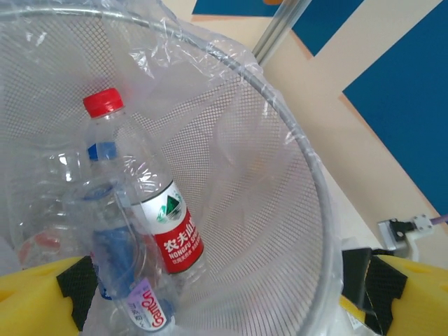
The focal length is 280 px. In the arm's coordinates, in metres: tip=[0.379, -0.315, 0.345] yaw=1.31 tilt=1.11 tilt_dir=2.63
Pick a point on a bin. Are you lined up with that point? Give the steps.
Bin: pixel (308, 182)
Where the gripper would land, going straight down: (127, 324)
Error right in the image ≈ 0.093 m
Error up in the image ≈ 0.086 m
Image right, in the arm's axes = (cos(yaw), sin(yaw)) = (cos(1.31), sin(1.31)) = (0.258, 0.966)
Image up, in the arm's axes = (-sin(yaw), cos(yaw)) = (-0.966, 0.258)
Move = error right * image right + error up * image up = 0.093 * (0.258, 0.966) + 0.086 * (-0.966, 0.258) = (-0.059, 0.112) m
Goal = tip + move = (0.379, -0.315) + (-0.059, 0.112) = (0.320, -0.203) m
Distance to move = sqrt((-0.059)^2 + 0.112^2) = 0.127 m
Lined up (within 0.02 m)? 0.127 >= 0.02, so no
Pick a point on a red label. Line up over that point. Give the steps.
Red label: pixel (180, 246)
Where the gripper would land, going straight down: (127, 324)
Error right in the image ≈ 0.036 m
Error up in the image ≈ 0.068 m
Image right, in the arm's axes = (cos(yaw), sin(yaw)) = (cos(1.31), sin(1.31)) = (0.258, 0.966)
Image up, in the arm's axes = (-sin(yaw), cos(yaw)) = (-0.966, 0.258)
Move = error right * image right + error up * image up = 0.036 * (0.258, 0.966) + 0.068 * (-0.966, 0.258) = (-0.056, 0.052) m
Goal = tip + move = (0.379, -0.315) + (-0.056, 0.052) = (0.323, -0.263) m
Distance to move = sqrt((-0.056)^2 + 0.052^2) = 0.076 m
Already lined up (within 0.02 m)? 0.076 >= 0.02, so no
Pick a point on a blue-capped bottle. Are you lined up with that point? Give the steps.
Blue-capped bottle: pixel (105, 210)
Where the gripper would land, going straight down: (127, 324)
Error right in the image ≈ -0.043 m
Error up in the image ≈ 0.080 m
Image right, in the arm's axes = (cos(yaw), sin(yaw)) = (cos(1.31), sin(1.31)) = (0.258, 0.966)
Image up, in the arm's axes = (-sin(yaw), cos(yaw)) = (-0.966, 0.258)
Move = error right * image right + error up * image up = -0.043 * (0.258, 0.966) + 0.080 * (-0.966, 0.258) = (-0.088, -0.021) m
Goal = tip + move = (0.379, -0.315) + (-0.088, -0.021) = (0.291, -0.336) m
Distance to move = sqrt((-0.088)^2 + (-0.021)^2) = 0.090 m
Lined up (within 0.02 m)? 0.090 >= 0.02, so no
